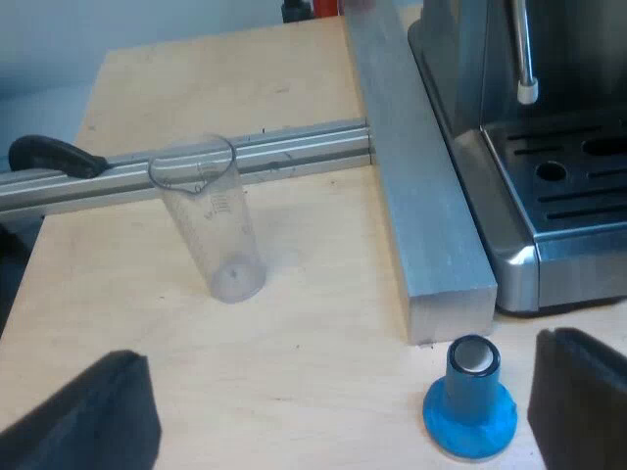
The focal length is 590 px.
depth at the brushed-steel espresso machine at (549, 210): 14.4 inches
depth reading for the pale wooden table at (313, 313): 15.9 inches
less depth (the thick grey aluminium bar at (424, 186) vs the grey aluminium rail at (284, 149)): The thick grey aluminium bar
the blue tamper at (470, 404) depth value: 11.8 inches
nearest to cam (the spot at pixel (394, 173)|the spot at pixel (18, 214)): The spot at pixel (394, 173)
